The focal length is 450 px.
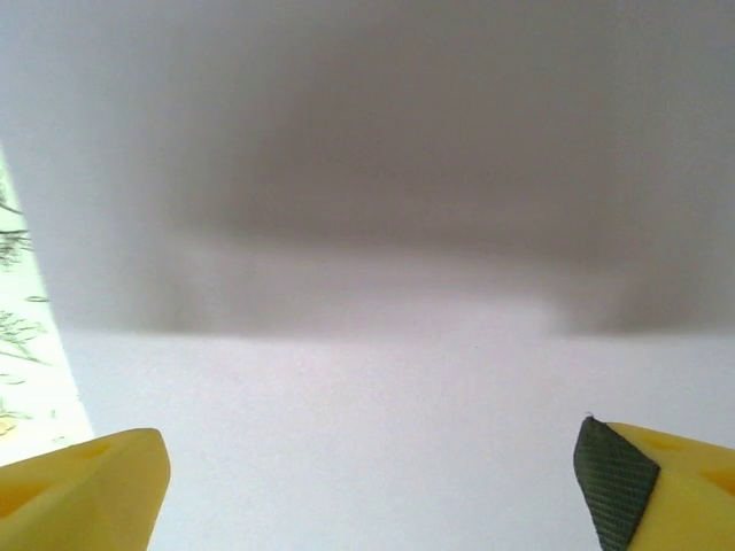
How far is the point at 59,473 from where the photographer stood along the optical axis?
0.070 metres

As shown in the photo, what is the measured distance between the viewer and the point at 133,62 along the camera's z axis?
0.096 meters

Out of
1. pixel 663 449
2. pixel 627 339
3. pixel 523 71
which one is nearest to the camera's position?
pixel 663 449

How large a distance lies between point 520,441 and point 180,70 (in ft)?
0.424

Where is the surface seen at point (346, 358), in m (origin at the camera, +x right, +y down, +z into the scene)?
(-0.007, 0.022, 0.120)

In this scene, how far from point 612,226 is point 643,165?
0.015 metres

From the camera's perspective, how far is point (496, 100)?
0.098 meters

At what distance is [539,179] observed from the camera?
0.340 ft

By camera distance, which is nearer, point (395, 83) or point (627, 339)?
point (395, 83)

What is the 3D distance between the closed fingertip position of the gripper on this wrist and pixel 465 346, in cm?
3.9

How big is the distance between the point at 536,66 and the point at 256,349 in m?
0.096

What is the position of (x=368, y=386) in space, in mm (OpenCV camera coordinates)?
(-1, 30, 123)

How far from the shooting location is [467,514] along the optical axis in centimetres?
13.8

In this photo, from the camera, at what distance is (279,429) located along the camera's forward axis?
12.8cm

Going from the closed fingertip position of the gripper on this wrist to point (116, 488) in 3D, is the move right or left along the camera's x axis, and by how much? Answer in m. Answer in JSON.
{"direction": "left", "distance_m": 0.044}

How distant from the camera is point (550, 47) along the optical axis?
0.309 feet

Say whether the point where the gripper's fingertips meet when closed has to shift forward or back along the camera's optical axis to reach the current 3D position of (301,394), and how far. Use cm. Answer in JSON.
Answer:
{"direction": "forward", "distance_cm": 3.1}

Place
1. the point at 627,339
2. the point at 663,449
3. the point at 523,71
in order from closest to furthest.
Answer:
the point at 663,449, the point at 523,71, the point at 627,339

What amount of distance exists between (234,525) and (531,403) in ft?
0.327

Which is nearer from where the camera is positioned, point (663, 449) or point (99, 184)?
point (663, 449)

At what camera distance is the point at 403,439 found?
0.129m

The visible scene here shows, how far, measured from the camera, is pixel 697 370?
0.394 ft

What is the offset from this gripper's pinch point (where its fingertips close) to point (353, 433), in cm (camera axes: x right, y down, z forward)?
(-0.6, 1.0, 3.5)

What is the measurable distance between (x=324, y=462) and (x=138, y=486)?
6.1 cm

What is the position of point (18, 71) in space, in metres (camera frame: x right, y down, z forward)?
(-0.077, -0.045, 0.097)

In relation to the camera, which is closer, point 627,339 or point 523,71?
point 523,71

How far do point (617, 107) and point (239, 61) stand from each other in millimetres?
83
